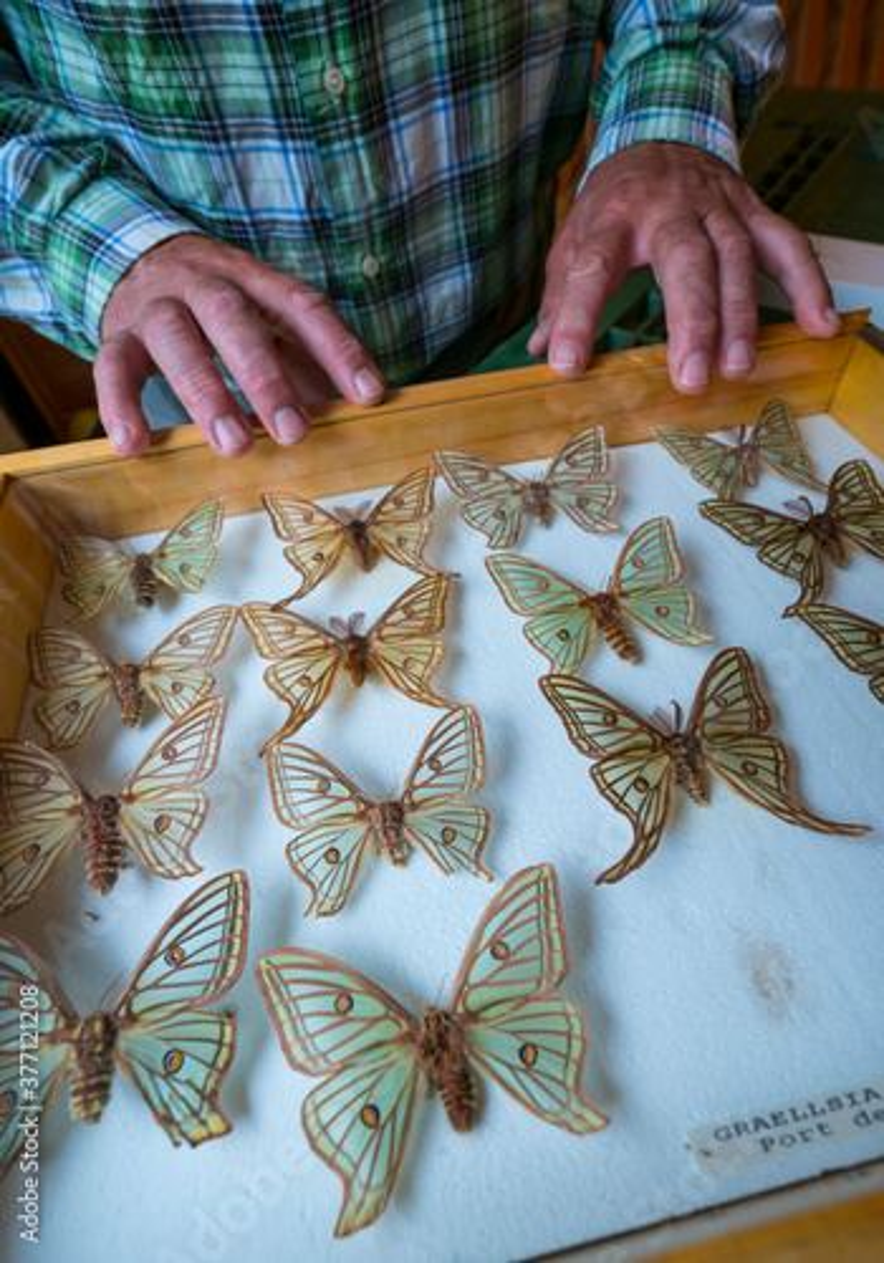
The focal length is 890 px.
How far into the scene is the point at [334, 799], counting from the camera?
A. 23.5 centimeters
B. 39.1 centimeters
A
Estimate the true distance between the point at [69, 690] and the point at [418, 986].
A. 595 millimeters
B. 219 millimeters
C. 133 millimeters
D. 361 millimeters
C
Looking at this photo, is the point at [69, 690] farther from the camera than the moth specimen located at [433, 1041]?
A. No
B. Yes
B
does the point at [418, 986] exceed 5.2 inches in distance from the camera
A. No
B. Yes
B
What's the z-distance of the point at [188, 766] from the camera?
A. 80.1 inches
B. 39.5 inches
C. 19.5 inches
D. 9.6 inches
D
